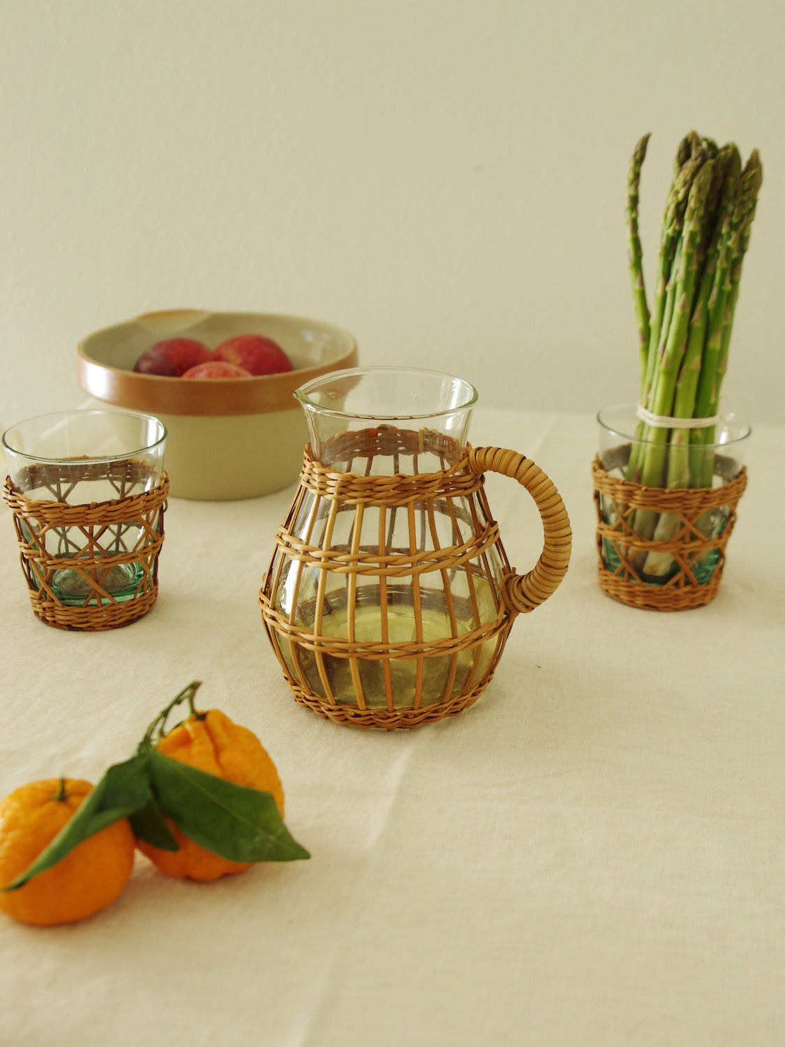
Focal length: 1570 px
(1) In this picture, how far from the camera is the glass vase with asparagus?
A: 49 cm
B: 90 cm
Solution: B
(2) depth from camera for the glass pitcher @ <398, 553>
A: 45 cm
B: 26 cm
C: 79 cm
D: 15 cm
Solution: C
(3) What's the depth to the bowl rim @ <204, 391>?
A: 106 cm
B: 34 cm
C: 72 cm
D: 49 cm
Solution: A
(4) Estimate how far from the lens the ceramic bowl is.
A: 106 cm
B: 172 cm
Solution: A
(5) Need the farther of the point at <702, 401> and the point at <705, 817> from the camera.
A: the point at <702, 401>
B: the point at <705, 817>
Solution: A
